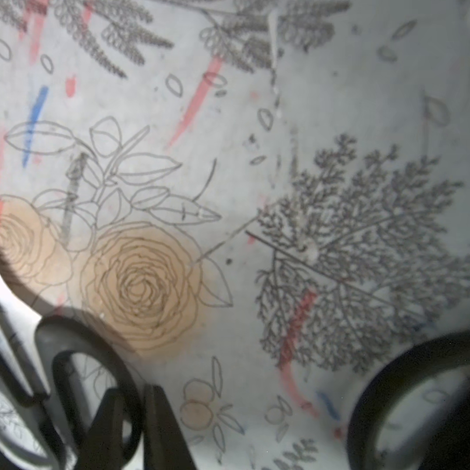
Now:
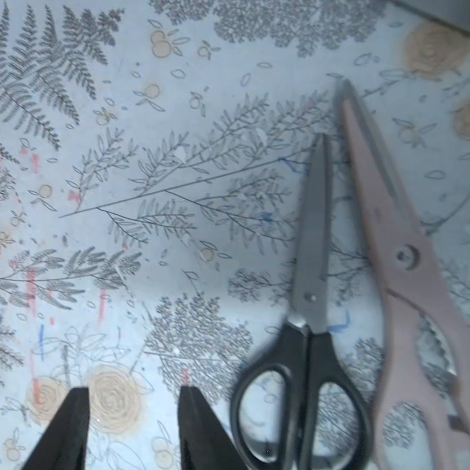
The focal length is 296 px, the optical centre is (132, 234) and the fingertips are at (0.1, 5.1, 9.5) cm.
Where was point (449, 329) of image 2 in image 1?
out of view
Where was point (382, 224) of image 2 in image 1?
out of view
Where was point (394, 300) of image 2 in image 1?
out of view
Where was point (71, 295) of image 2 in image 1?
[135, 42]
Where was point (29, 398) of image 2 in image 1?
out of view
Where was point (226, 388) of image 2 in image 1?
[367, 353]
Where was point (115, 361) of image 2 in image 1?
[179, 226]
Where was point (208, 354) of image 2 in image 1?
[372, 285]
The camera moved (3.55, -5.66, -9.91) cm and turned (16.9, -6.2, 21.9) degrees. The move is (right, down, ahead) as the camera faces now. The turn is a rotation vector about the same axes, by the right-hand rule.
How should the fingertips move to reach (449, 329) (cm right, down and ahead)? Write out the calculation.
Same point in image 1: out of view, so can't triangulate
Depth by eye ≈ 14.3 cm
Right of the camera ≈ 15.4 cm
Down from the camera ≈ 4.3 cm
Offset = (right, down, depth) - fingertips = (15.4, 4.3, 14.3) - (0.1, 5.1, 9.5) = (15.3, -0.8, 4.8) cm
Between the fingers? no
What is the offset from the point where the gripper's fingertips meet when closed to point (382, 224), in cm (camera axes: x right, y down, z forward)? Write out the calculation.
Same point in image 1: out of view, so can't triangulate
Depth by eye ≈ 14.8 cm
Right of the camera = (x - centre x) * depth / focal length = (382 - 132) * 14.8 / 296 = 12.5 cm
Down from the camera = (y - centre y) * depth / focal length = (224 - 234) * 14.8 / 296 = -0.5 cm
Offset = (right, down, depth) - fingertips = (12.5, -0.5, 14.8) - (0.1, 5.1, 9.5) = (12.4, -5.6, 5.3) cm
Between the fingers? no
